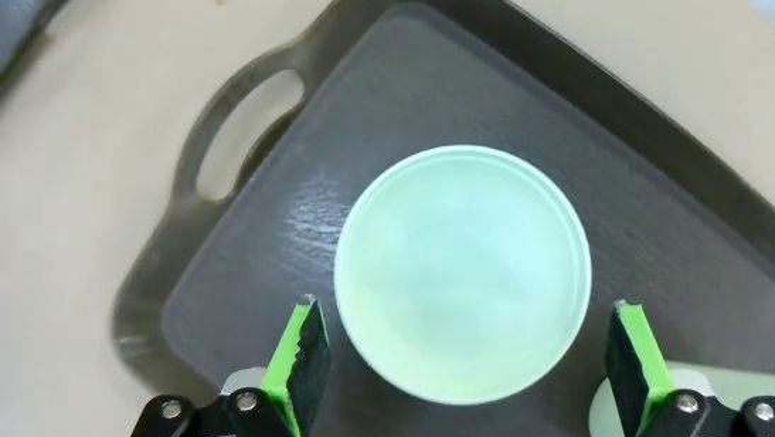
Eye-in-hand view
Would you mind estimating how wide the mint green bowl is? Say it as you would aloud. Answer: Twelve centimetres
